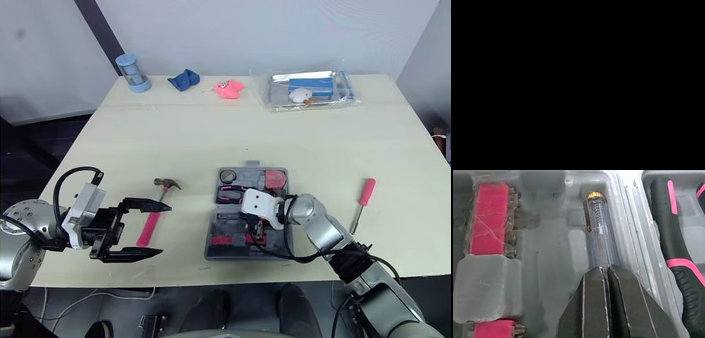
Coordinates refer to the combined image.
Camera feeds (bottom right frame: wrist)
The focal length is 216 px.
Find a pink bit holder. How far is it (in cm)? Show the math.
Position in the image: (494, 211)
Edges: (472, 217), (514, 221)
Apparent size = √((514 − 472)² + (221 − 217)²) = 42 px
True size ≈ 2.1 cm
Distance = focal length × true size ÷ apparent size = 216 × 2.1 ÷ 42 = 10.8 cm
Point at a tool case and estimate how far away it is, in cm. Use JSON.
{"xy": [548, 247], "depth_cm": 11.8}
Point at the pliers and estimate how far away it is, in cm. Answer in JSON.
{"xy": [682, 271], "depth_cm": 10.7}
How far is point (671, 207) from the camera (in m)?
0.122
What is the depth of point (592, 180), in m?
0.126
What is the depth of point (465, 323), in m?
0.091
